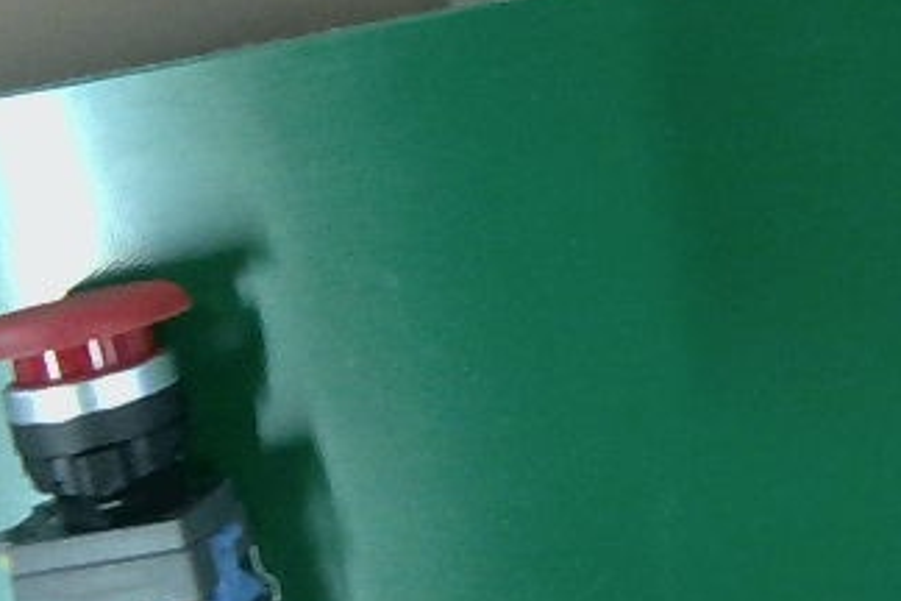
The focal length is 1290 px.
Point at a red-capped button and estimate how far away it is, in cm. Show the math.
Location: (93, 332)
Opposite edges: (67, 298), (88, 376)
Apparent span = √((88 − 67)² + (376 − 298)²) = 81 px
True span ≈ 1.4 cm
Distance from the camera = focal length × true span ÷ apparent span = 1290 × 1.4 ÷ 81 = 22.3 cm
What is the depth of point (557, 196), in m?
0.238
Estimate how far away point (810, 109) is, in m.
0.233
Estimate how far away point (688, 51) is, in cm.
23.4
